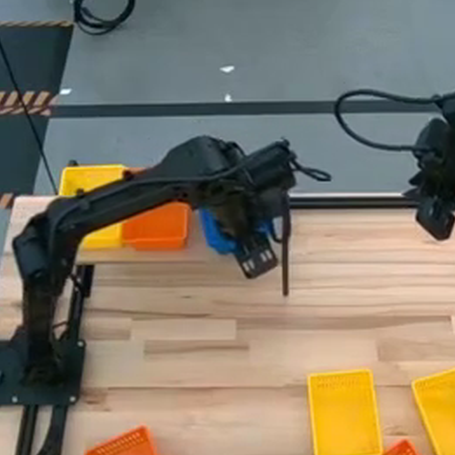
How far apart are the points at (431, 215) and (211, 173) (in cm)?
27.9
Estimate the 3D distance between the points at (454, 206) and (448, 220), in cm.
3.8
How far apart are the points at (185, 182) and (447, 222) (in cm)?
33.5
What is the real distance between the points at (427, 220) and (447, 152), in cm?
8.7
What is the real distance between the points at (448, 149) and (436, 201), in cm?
6.6
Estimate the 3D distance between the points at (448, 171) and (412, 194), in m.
0.09
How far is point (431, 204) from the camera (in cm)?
70.5
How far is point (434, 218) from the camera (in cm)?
70.2
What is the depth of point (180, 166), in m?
0.69
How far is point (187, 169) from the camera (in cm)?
69.2
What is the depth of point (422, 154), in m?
0.69
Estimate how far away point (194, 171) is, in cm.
68.9
